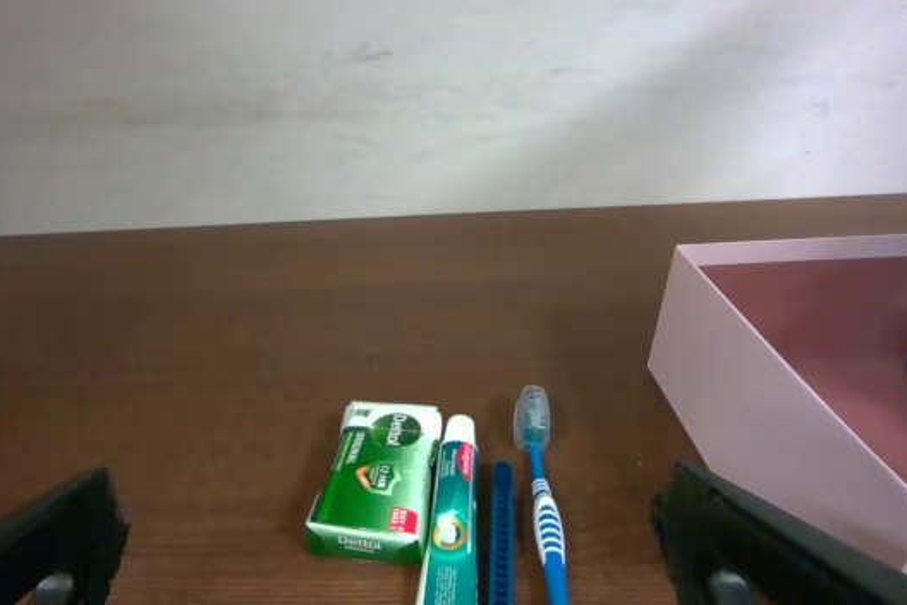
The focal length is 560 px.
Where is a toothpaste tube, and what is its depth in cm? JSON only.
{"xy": [449, 576], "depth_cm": 24.8}
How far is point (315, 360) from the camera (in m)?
0.416
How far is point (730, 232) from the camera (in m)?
0.555
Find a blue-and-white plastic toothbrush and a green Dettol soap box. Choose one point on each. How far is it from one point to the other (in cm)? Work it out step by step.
Blue-and-white plastic toothbrush: pixel (533, 408), depth ≈ 32.5 cm
Green Dettol soap box: pixel (368, 513), depth ≈ 26.4 cm
Gap across the image ≈ 10.1 cm
Depth gap = 32.5 − 26.4 = 6.1 cm
Distance = √(gap across the image² + depth gap²) = √(10.1² + 6.1²) = 11.8 cm
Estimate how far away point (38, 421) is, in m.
0.374
